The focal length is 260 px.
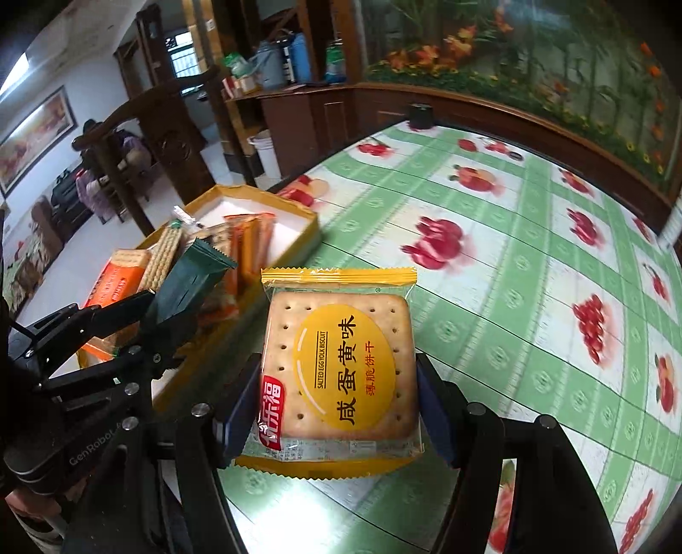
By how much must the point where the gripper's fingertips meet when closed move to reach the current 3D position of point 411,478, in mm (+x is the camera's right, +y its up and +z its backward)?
(49, -95, -12)

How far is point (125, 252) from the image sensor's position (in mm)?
207

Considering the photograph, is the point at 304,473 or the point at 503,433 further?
the point at 304,473

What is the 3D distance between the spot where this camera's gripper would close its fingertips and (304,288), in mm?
41

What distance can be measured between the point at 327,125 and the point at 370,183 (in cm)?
117.7

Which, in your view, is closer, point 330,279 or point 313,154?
point 330,279

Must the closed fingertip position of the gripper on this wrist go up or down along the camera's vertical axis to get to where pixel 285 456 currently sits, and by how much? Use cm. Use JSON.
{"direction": "down", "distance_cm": 2.8}

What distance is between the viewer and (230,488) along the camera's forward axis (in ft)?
0.474

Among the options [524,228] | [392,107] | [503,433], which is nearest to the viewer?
[503,433]

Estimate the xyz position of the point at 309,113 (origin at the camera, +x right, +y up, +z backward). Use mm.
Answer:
(-155, 946, -1190)

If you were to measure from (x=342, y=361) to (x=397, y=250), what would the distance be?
0.192 meters

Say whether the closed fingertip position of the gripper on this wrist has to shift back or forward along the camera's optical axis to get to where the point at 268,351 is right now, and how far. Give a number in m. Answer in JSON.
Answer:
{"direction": "back", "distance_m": 0.023}

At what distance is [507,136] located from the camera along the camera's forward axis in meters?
0.833

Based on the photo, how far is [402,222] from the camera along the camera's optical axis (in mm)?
300

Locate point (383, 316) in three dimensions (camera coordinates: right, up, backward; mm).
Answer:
(20, -13, -118)

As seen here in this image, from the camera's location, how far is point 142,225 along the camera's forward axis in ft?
1.576

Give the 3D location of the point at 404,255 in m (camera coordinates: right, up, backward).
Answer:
(0.069, 0.034, -0.267)

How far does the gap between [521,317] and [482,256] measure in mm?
81

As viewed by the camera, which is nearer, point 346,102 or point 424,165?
point 424,165

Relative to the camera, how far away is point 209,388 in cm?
19.8

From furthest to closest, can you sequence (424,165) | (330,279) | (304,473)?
(424,165), (330,279), (304,473)

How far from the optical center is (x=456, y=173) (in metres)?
0.364

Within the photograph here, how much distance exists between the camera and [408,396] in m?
0.097

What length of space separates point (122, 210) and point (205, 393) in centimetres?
316.9

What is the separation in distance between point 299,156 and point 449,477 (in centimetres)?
169.4

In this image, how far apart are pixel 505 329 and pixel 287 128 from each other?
1.601 meters

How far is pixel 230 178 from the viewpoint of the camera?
6.892ft
